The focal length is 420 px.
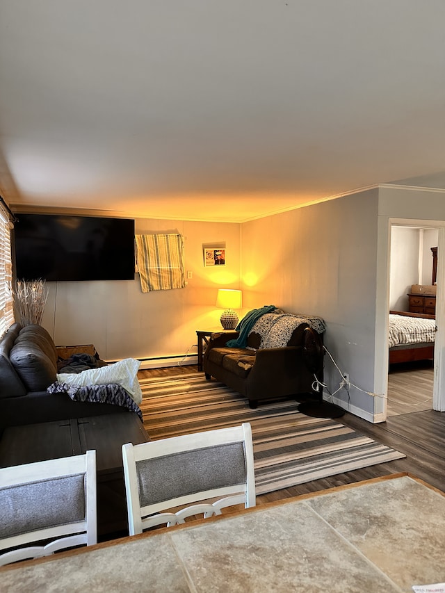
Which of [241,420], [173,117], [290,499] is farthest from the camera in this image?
[241,420]

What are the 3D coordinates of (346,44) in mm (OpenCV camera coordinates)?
(437, -886, 1479)

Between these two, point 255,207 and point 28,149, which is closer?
point 28,149

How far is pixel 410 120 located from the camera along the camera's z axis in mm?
2244

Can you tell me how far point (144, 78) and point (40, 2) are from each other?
21.8 inches

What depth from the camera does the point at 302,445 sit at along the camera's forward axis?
352 cm

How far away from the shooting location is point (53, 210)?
5.61 metres

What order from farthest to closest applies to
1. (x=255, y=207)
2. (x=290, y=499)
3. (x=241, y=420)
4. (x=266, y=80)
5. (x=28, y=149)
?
(x=255, y=207) → (x=241, y=420) → (x=28, y=149) → (x=266, y=80) → (x=290, y=499)

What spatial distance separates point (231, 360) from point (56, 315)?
257cm

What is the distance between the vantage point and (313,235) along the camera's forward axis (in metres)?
4.86

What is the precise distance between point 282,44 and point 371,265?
2.86 meters

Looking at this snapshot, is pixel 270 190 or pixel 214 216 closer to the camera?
pixel 270 190

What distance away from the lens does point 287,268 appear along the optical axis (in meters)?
5.43

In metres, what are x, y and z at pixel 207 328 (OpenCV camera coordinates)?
(-0.24, 0.51, 6.71)

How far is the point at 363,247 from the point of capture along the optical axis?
4.10 meters

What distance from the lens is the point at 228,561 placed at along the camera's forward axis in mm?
1022

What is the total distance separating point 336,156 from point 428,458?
2416mm

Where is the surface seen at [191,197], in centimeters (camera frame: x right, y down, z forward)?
(-34, -109, 459)

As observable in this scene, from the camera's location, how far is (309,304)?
500 centimetres

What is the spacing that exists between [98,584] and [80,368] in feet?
11.1

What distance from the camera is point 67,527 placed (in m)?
1.22

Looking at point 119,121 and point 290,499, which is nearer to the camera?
point 290,499

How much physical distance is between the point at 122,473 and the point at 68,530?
89cm
